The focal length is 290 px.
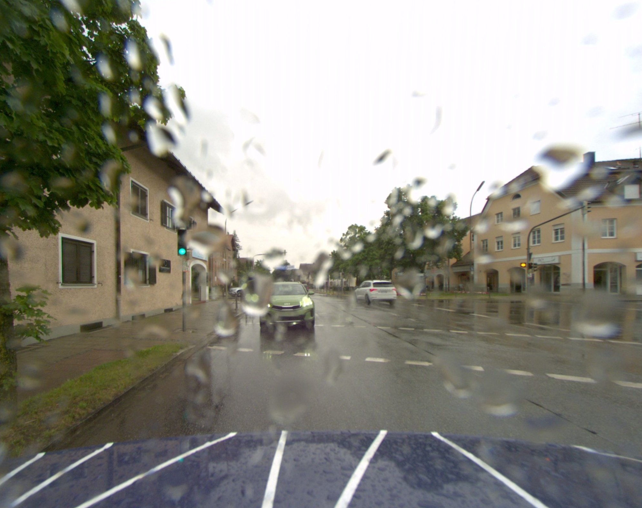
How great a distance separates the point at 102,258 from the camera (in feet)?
27.7

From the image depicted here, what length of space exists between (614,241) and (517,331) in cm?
1117

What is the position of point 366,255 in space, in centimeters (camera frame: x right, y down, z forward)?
(757, 42, 5374)

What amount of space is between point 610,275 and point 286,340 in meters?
33.5

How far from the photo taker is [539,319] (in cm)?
3148

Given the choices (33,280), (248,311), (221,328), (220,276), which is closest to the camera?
(33,280)

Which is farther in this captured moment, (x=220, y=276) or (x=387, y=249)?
(x=220, y=276)

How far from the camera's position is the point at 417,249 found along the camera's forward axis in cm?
3433

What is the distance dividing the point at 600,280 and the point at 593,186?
30.6 ft

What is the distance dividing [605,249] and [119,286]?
36058mm

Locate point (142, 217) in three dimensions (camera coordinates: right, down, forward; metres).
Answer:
(-7.22, -1.45, 11.09)

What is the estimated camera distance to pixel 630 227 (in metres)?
28.3

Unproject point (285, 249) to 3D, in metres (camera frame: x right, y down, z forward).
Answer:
(-5.94, -0.53, 45.84)

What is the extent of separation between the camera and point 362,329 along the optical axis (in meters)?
9.82

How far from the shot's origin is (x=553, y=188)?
1204 inches

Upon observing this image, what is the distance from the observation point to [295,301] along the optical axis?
9.22m

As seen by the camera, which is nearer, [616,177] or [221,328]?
[221,328]

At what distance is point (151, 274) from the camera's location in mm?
11396

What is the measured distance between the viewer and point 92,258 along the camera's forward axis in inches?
316

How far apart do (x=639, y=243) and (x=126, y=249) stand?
37.9 m

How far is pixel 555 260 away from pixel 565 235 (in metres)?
2.27

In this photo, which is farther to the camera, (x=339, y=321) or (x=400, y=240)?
(x=400, y=240)

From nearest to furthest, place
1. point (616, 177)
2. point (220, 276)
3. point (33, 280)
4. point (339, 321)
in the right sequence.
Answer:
point (33, 280)
point (339, 321)
point (616, 177)
point (220, 276)
